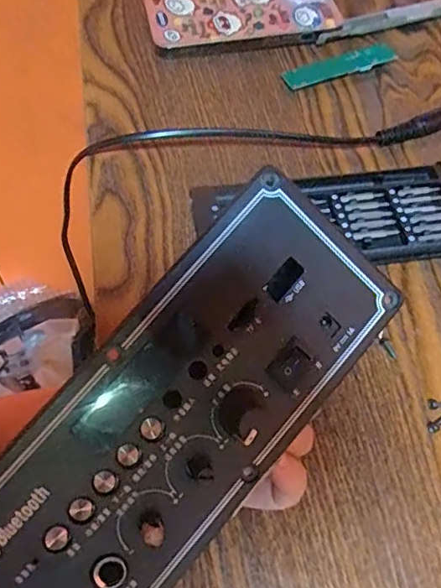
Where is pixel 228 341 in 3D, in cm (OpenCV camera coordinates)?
(0.2, 1.5, 16.6)

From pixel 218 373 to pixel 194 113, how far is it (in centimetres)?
23.9

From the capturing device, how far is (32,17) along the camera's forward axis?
2.018 ft

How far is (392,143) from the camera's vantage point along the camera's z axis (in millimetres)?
345

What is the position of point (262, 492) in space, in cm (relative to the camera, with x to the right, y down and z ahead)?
(1.6, 7.7, 21.0)

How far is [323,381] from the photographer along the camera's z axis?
173 mm

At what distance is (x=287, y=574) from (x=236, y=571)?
0.069 feet

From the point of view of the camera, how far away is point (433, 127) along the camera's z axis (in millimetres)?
346

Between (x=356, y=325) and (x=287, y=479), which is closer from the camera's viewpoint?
(x=356, y=325)

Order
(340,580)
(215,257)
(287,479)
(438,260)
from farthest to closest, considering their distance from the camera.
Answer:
1. (438,260)
2. (340,580)
3. (287,479)
4. (215,257)

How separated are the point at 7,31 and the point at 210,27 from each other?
25.4 centimetres

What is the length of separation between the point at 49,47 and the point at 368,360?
597 mm

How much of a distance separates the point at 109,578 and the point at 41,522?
27 mm

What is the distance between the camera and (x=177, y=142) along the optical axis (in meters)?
0.335

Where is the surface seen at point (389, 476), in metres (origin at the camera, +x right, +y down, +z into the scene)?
(0.076, 0.082, 0.242)

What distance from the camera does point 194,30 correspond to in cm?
37.8

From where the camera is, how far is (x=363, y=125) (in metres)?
0.358

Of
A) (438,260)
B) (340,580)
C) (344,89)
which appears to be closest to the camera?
(340,580)

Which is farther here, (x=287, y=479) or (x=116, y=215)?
(x=116, y=215)

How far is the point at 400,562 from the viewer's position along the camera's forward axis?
224 mm

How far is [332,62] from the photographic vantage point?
377 mm

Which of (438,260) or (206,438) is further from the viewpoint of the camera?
(438,260)

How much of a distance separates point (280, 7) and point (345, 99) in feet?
0.293
